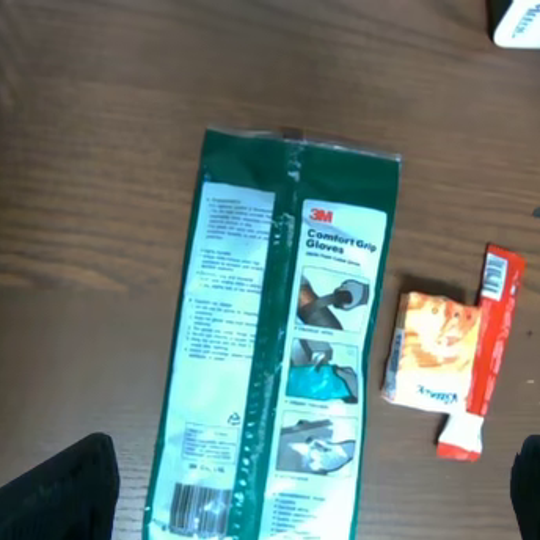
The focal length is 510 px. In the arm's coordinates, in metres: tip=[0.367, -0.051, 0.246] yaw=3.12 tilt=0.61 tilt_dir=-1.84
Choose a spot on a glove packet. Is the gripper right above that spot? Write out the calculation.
Glove packet: pixel (278, 346)
Spot straight below the gripper: (244, 384)
Error right in the picture ≈ 0.021 m
Error up in the picture ≈ 0.025 m
Picture right, in the arm's axes = (cos(yaw), sin(yaw)) = (cos(3.12), sin(3.12)) = (-1.000, 0.022)
Picture up, in the arm's axes = (-sin(yaw), cos(yaw)) = (-0.022, -1.000)
Move = error right · picture right + error up · picture up = 0.021 · (-1.000, 0.022) + 0.025 · (-0.022, -1.000) = (-0.022, -0.025) m
Goal = tip + move = (0.367, -0.051) + (-0.022, -0.025) = (0.345, -0.076) m
Length of the move = √((-0.022)² + (-0.025)²) = 0.033 m
Lined up (within 0.02 m)? 0.033 ≥ 0.02, so no
